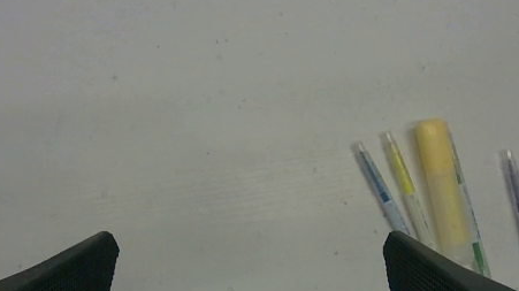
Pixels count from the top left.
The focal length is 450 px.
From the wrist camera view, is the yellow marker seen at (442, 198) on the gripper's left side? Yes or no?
no

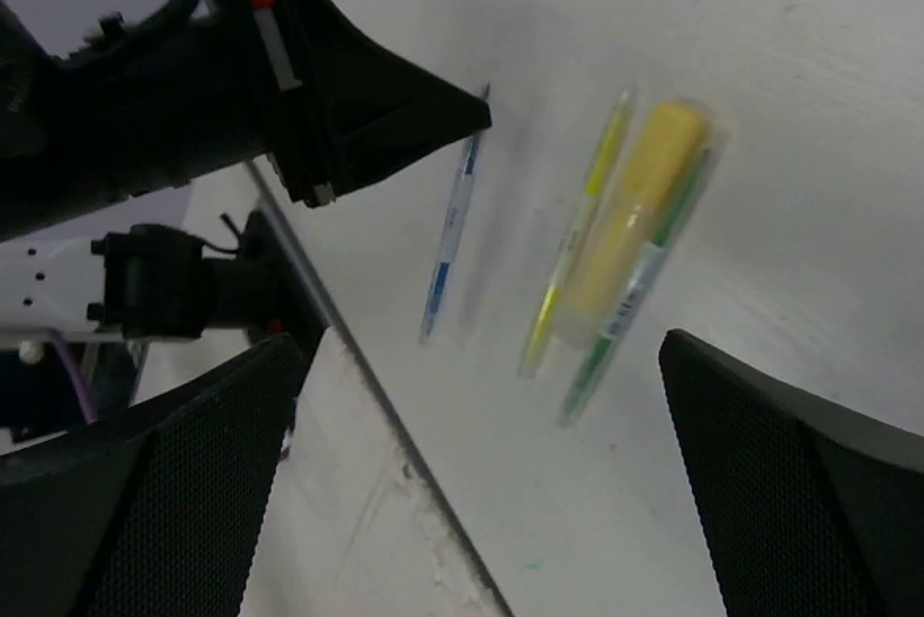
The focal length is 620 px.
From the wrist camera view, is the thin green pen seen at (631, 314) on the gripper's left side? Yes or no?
no

